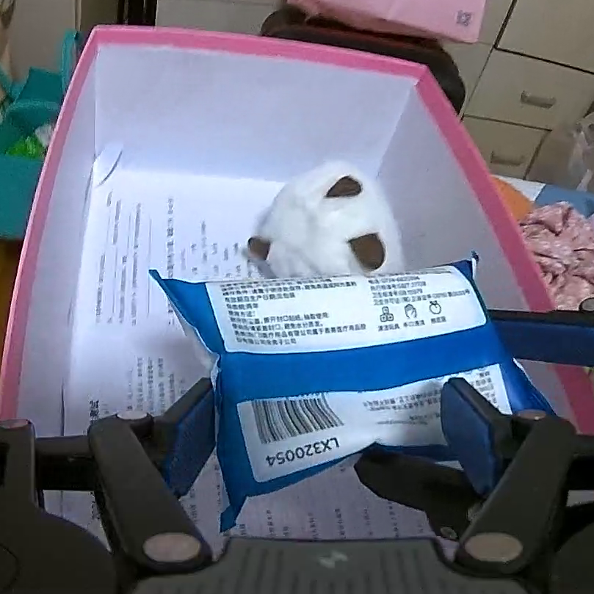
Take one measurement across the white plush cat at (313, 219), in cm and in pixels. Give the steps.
Real span ≈ 7.4 cm
Endpoints: (260, 222), (392, 216)
Span in the image = √((392 - 260)² + (222 - 216)²) = 132 px
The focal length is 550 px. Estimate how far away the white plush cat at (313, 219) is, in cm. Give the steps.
Distance from the camera = focal length · real span / span in the image = 550 · 7.4 / 132 = 30.8 cm
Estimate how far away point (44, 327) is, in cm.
18.7
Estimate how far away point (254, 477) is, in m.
0.129
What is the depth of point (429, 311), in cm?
18.0
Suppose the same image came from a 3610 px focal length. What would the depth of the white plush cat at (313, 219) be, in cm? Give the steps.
Distance from the camera = focal length · real span / span in the image = 3610 · 7.4 / 132 = 202.4 cm
